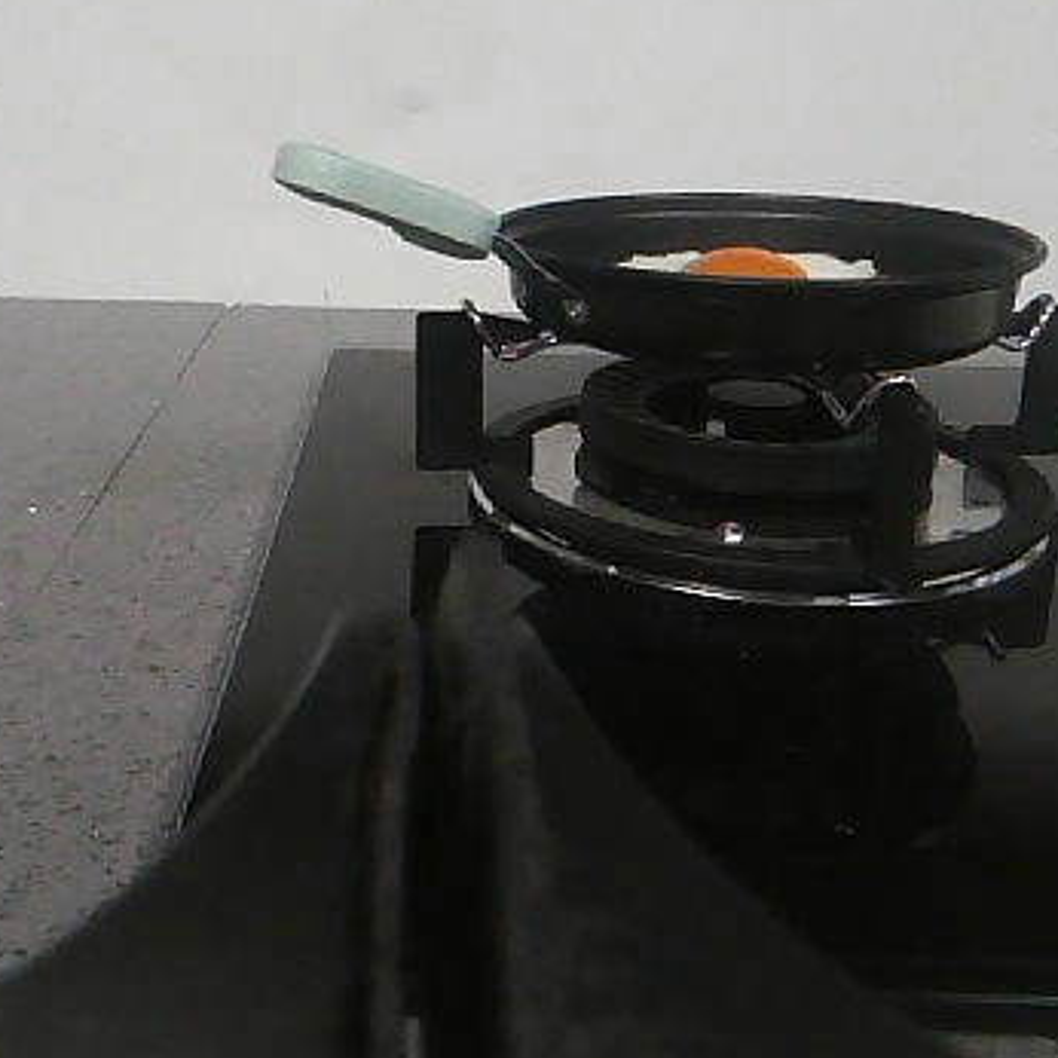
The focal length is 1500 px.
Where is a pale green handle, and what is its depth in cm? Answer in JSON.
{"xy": [380, 197], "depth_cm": 38.9}
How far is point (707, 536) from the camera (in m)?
0.421
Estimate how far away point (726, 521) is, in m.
0.424
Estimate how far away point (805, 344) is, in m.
0.390
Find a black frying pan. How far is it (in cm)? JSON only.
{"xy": [778, 285], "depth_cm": 38.2}
